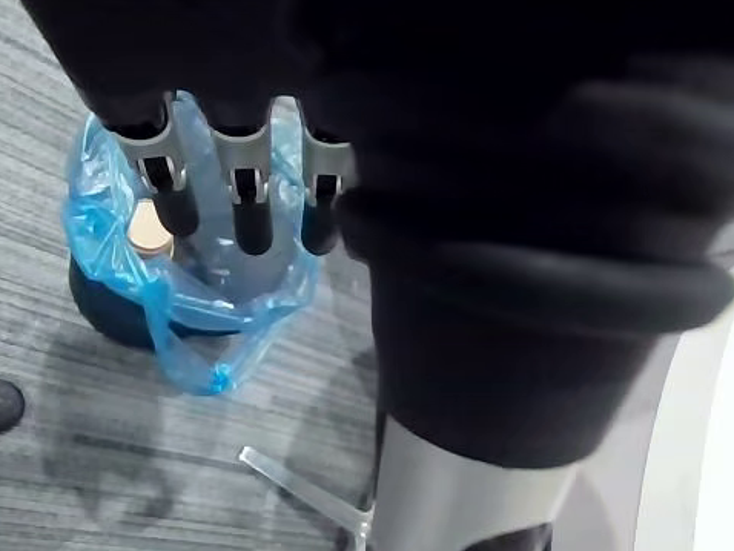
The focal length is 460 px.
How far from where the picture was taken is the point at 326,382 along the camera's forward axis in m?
0.711

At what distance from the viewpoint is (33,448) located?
47.7 centimetres

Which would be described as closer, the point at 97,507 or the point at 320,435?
the point at 97,507

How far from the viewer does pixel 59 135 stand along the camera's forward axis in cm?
54.7

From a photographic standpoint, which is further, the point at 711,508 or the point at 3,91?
the point at 3,91

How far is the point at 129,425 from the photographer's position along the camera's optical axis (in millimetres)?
537

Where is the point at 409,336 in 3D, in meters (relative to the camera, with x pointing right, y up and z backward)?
(0.006, -0.009, -0.066)

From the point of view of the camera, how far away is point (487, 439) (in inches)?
2.63

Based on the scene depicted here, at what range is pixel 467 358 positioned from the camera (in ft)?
0.204

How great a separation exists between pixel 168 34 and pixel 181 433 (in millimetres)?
596

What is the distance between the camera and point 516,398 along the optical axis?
63mm

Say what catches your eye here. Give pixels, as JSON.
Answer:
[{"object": "blue bag", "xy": [188, 306]}]

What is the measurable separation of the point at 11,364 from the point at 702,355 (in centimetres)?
60.5

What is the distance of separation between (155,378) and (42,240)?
20.6 cm

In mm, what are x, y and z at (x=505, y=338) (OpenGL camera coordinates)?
(17, -8, -60)

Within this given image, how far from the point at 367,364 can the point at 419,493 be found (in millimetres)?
699

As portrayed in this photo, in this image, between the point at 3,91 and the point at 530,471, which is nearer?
the point at 530,471

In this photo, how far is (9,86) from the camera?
529mm
